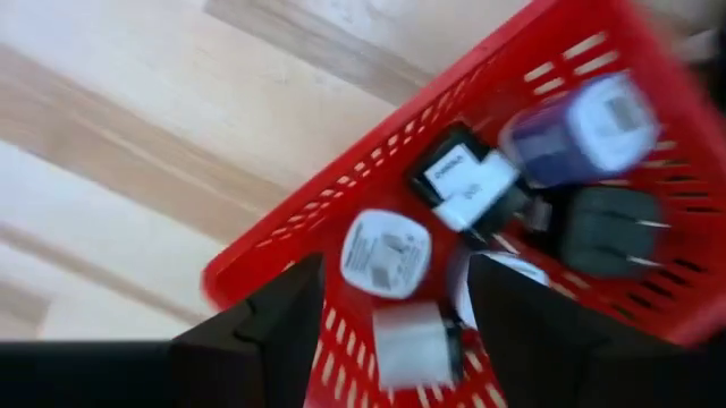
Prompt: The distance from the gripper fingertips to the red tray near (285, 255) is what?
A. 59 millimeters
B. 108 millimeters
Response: A.

